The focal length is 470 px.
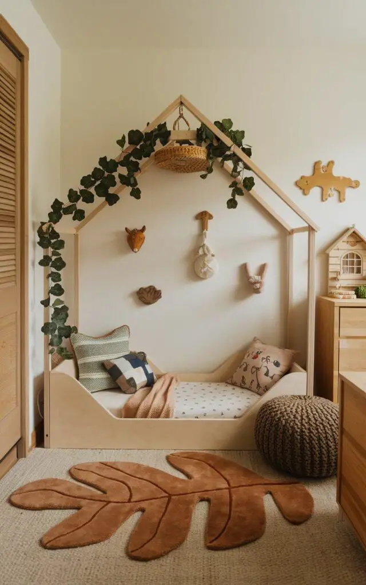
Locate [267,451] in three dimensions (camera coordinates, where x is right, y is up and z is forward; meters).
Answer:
(0.44, -0.82, 2.46)

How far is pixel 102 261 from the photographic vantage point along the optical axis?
337cm

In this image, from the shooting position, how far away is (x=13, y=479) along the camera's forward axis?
2.37 m

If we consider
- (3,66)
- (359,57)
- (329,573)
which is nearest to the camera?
(329,573)

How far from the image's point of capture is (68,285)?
338 cm

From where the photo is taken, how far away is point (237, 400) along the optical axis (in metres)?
2.90

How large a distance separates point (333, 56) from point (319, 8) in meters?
0.62

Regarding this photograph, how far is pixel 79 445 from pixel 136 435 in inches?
13.6

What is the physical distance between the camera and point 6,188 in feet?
7.93

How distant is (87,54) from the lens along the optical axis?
3.30 m

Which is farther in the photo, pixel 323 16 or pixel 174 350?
pixel 174 350

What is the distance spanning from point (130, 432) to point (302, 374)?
106 cm

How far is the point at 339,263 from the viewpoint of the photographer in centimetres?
336

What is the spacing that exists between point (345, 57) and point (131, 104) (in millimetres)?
1539

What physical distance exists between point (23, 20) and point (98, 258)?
1495mm

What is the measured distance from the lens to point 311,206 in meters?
3.37

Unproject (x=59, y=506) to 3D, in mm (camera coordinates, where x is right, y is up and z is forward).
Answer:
(-549, -954, 2105)

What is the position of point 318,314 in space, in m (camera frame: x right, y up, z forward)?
(0.95, -0.15, 3.32)

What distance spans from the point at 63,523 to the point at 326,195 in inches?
103

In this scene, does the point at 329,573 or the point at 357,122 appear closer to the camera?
the point at 329,573

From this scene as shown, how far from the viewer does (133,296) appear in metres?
3.38

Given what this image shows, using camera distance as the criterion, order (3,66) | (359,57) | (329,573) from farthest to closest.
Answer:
(359,57) > (3,66) > (329,573)
